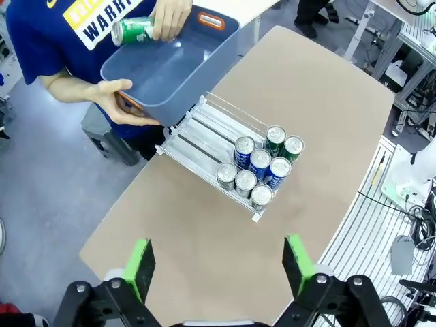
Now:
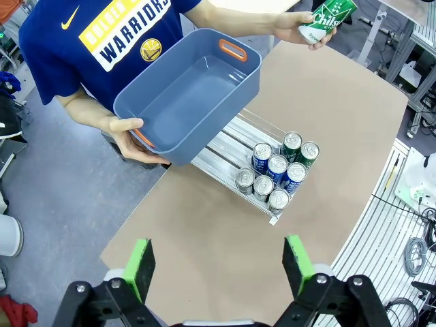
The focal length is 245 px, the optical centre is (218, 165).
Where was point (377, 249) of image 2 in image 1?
[364, 247]
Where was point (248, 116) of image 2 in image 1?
[231, 110]
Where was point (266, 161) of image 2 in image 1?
[248, 156]
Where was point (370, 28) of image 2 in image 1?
[356, 27]
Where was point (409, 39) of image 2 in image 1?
[396, 38]
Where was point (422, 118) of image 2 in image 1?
[408, 117]
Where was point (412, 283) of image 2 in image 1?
[400, 282]
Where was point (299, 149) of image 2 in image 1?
[282, 143]
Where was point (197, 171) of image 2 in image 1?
[179, 167]
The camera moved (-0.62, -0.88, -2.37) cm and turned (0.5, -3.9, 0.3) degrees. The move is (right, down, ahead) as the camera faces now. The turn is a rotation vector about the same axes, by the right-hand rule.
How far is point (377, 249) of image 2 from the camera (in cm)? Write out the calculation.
Same point in image 1: (364, 247)
Lens distortion: too large to triangulate
Depth ≈ 73.9 cm
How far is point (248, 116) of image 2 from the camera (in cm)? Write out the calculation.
Same point in image 1: (231, 110)
Lens distortion: small
Corrected for the turn = (231, 110) rotated by (-0.5, 3.9, -0.3) degrees = (247, 112)
Shift in y = 112 − 116 = -4 px, too small to triangulate
Depth ≈ 82.2 cm
